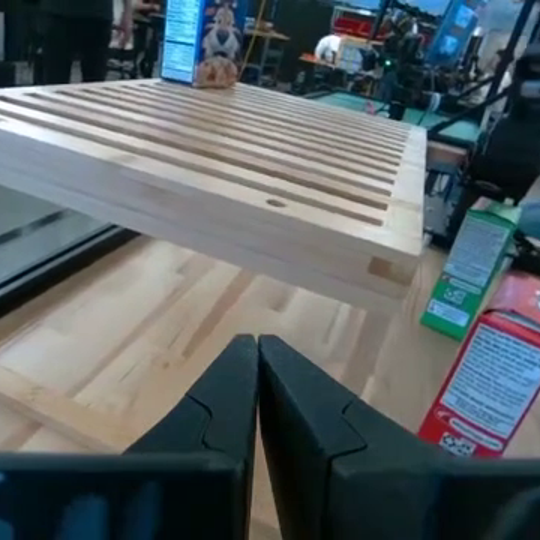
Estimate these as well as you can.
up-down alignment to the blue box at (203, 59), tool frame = Up 9 centimeters
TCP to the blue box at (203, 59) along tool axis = 37 centimeters
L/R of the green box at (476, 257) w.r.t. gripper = Right
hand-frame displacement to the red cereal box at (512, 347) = Right 14 centimeters / down 6 centimeters / forward 12 centimeters
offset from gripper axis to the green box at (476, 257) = Right 22 centimeters / down 8 centimeters
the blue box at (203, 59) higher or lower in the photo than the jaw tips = Higher
